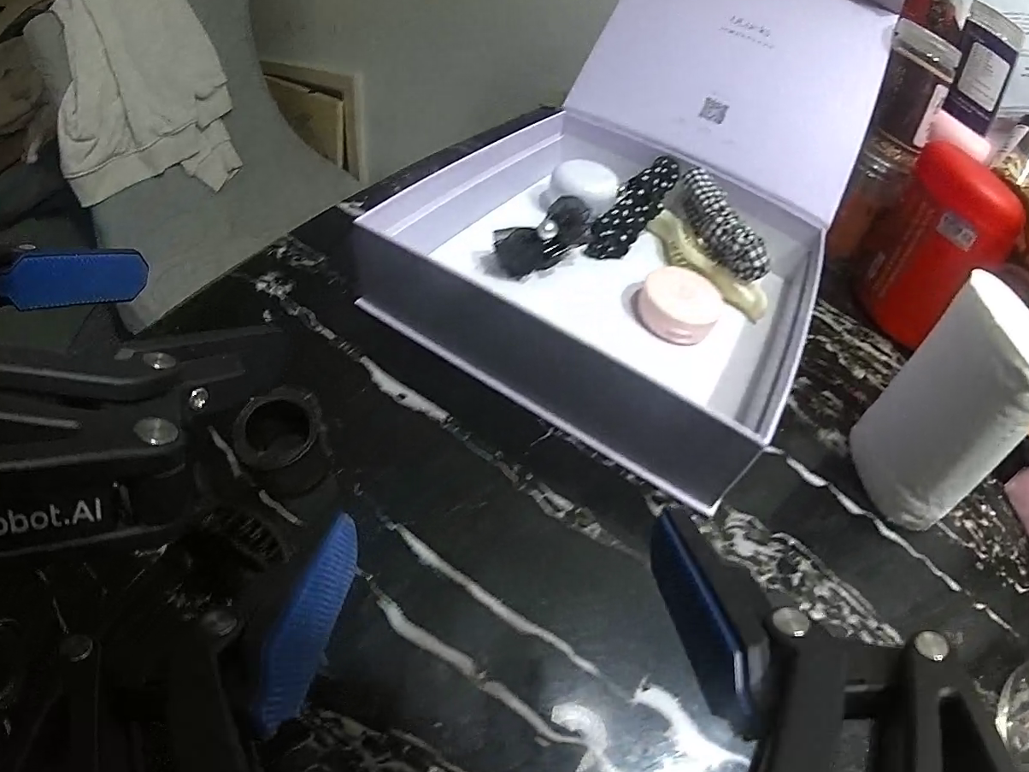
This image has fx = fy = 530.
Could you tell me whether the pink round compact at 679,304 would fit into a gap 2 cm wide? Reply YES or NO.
NO.
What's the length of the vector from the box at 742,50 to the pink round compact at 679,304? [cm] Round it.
~23 cm.
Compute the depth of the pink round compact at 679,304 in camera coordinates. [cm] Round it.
~29 cm.
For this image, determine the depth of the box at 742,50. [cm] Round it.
~32 cm.
